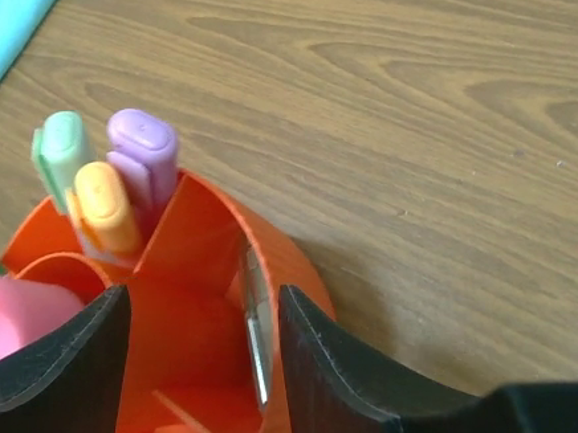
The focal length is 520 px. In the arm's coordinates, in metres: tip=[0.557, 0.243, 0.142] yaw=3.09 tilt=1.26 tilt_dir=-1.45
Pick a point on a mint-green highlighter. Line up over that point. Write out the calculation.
Mint-green highlighter: pixel (62, 150)
Spot straight below the gripper: (331, 344)
Gap right in the image: about -0.048 m
Gap up in the image: about 0.055 m
Image right, in the arm's axes = (cos(yaw), sin(yaw)) = (cos(3.09), sin(3.09)) = (-0.999, 0.052)
Image up, in the arm's axes = (-sin(yaw), cos(yaw)) = (-0.052, -0.999)
Move = gap right * image right + gap up * image up = -0.048 * (-0.999, 0.052) + 0.055 * (-0.052, -0.999) = (0.045, -0.057) m
Goal = tip + move = (0.557, 0.243) + (0.045, -0.057) = (0.602, 0.186) m
Distance to move = sqrt(0.045^2 + (-0.057)^2) = 0.073 m
Lined up before moving (within 0.02 m)? 0.073 >= 0.02, so no
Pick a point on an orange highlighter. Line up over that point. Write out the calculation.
Orange highlighter: pixel (97, 200)
Spot straight below the gripper: (331, 344)
Gap right in the image: about -0.031 m
Gap up in the image: about 0.031 m
Image right, in the arm's axes = (cos(yaw), sin(yaw)) = (cos(3.09), sin(3.09)) = (-0.999, 0.052)
Image up, in the arm's axes = (-sin(yaw), cos(yaw)) = (-0.052, -0.999)
Move = gap right * image right + gap up * image up = -0.031 * (-0.999, 0.052) + 0.031 * (-0.052, -0.999) = (0.029, -0.033) m
Goal = tip + move = (0.557, 0.243) + (0.029, -0.033) = (0.586, 0.210) m
Distance to move = sqrt(0.029^2 + (-0.033)^2) = 0.044 m
Lined up before moving (within 0.02 m)? 0.044 >= 0.02, so no
